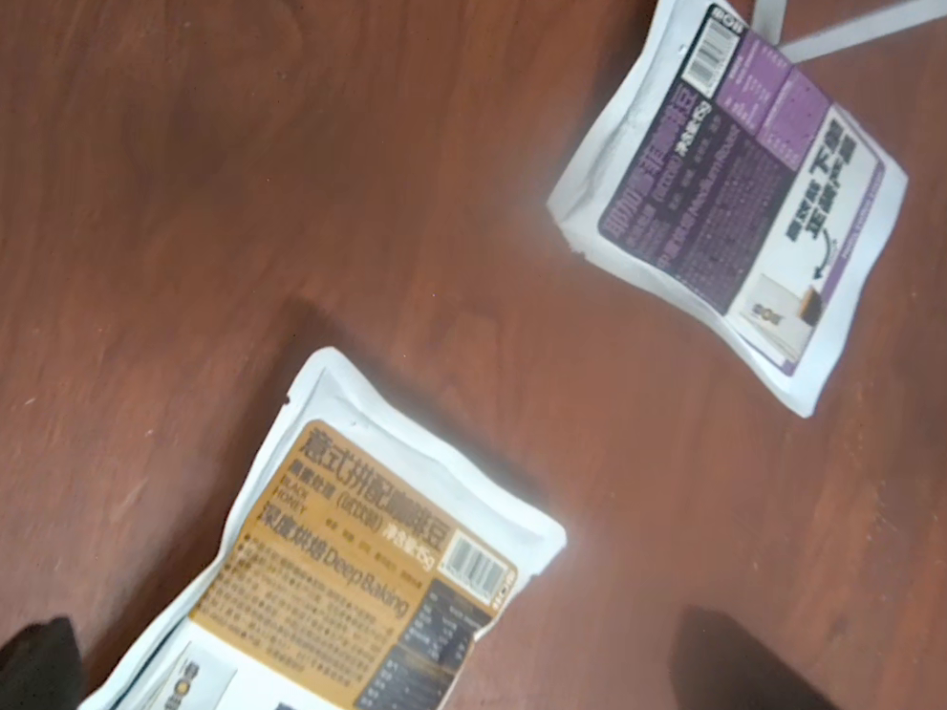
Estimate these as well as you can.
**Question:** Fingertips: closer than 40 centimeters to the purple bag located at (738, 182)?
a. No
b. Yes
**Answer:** b

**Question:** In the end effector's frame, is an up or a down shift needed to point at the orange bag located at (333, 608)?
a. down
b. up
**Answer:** a

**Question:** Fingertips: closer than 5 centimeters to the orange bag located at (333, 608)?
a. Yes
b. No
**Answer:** b

